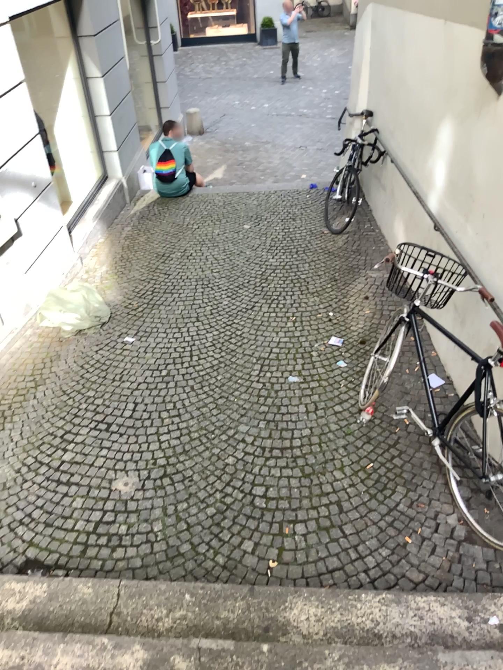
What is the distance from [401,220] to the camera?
4.59 meters

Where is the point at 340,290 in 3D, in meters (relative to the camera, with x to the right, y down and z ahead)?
(0.77, -0.32, 4.75)

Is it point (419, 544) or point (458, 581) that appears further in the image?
point (419, 544)

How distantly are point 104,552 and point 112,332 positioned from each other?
1970 millimetres

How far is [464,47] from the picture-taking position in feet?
10.2

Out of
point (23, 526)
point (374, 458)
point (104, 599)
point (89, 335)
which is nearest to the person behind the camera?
point (104, 599)

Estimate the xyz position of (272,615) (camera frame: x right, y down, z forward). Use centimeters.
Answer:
(9, 114, 220)

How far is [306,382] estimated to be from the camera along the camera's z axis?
12.3 feet

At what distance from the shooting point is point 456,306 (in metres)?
3.48

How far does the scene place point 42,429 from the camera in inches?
136

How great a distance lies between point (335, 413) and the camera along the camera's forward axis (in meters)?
3.46

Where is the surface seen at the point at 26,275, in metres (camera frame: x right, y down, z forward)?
(-1.74, -0.41, 4.32)

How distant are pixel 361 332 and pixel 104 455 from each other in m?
2.06

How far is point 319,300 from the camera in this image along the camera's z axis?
463cm

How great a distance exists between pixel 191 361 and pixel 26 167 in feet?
6.39

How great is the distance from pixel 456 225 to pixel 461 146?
0.46 metres

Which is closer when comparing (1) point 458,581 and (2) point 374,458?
(1) point 458,581

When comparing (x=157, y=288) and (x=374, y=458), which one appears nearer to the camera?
(x=374, y=458)

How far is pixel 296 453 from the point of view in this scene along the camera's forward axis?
3211 millimetres

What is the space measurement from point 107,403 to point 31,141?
2155 millimetres

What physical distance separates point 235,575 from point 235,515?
359 mm

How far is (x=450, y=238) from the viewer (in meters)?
3.56

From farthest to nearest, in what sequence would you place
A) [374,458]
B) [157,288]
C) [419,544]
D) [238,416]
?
1. [157,288]
2. [238,416]
3. [374,458]
4. [419,544]
